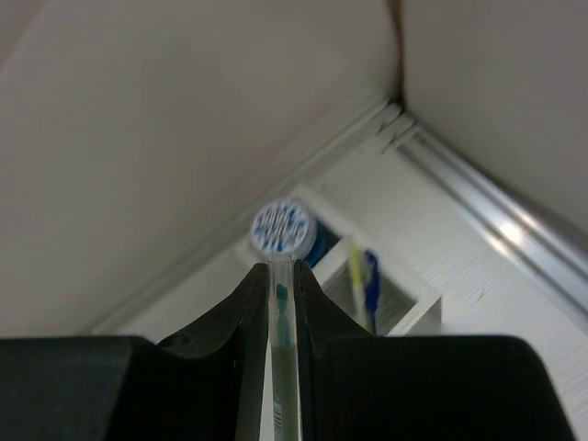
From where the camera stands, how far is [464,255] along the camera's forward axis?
1.432 feet

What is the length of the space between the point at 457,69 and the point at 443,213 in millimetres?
173

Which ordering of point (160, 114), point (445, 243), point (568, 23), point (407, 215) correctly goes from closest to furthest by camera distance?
point (568, 23) → point (160, 114) → point (445, 243) → point (407, 215)

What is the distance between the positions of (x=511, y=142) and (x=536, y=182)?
56 millimetres

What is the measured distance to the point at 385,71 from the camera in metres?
0.533

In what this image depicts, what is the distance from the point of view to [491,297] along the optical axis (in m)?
0.410

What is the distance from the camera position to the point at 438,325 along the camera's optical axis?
1.351ft

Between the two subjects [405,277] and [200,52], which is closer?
[405,277]

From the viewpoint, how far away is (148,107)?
36.6 centimetres

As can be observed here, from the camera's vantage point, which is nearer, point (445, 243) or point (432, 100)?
point (445, 243)

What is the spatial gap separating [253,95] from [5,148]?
0.250 m

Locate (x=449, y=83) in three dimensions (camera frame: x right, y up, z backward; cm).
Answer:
(19.0, 17.3, -44.5)

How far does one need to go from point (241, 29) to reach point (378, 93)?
0.277 metres

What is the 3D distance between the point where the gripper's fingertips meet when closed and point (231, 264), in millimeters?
414

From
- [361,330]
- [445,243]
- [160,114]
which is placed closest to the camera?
[361,330]

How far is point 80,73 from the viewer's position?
1.009ft

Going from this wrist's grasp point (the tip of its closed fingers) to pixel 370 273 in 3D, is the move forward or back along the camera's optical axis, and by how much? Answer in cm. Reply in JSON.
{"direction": "forward", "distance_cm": 18.2}

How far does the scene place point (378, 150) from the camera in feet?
1.758

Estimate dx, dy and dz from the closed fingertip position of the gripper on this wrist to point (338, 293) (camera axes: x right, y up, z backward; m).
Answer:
(0.048, -0.052, -0.219)

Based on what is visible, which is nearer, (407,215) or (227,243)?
(407,215)

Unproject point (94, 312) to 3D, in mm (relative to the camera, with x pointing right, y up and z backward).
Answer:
(-326, -145, -582)

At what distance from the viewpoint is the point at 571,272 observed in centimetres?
39.8

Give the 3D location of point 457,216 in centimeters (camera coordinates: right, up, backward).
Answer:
(20.5, 0.9, -45.7)

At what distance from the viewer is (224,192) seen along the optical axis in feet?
1.777

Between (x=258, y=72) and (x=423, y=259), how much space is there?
297 mm

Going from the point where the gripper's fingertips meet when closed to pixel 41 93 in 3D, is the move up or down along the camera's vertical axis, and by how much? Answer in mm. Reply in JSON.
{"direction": "up", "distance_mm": 129}

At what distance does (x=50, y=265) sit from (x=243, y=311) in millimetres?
469
